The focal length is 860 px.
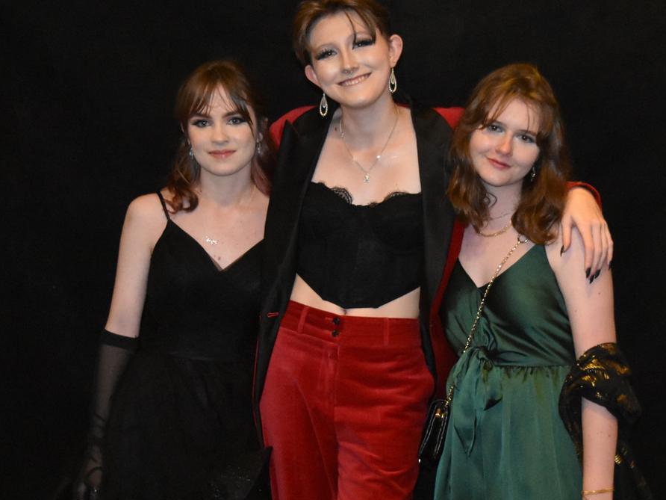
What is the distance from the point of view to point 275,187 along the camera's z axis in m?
2.58

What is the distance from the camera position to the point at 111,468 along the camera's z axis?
2549 millimetres

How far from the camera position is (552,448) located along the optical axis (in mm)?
2114

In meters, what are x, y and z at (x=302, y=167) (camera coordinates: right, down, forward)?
(-0.09, -0.25, 2.56)

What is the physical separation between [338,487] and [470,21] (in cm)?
163

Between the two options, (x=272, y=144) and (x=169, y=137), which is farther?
(x=169, y=137)

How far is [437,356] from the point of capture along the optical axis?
2.43m

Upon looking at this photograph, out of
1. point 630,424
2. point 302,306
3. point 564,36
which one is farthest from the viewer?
point 564,36

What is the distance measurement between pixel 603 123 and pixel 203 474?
5.80 feet

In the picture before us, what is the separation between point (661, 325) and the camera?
3038 millimetres

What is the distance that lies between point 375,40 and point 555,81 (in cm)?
82

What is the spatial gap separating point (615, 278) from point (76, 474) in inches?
75.5

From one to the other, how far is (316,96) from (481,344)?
1.32 metres

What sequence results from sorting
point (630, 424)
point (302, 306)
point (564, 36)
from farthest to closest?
point (564, 36)
point (302, 306)
point (630, 424)

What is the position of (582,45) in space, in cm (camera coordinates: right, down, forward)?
(86, -71, 294)

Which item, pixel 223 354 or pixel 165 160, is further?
pixel 165 160

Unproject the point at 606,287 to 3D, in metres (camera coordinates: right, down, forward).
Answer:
(0.68, 0.09, 2.10)

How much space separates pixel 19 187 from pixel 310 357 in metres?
1.51

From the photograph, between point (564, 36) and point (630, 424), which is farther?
point (564, 36)

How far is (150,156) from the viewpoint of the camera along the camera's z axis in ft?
10.6

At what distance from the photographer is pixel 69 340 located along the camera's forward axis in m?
3.34

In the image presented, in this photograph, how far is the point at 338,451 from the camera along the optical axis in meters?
2.46

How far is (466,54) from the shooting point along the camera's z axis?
3.01 metres
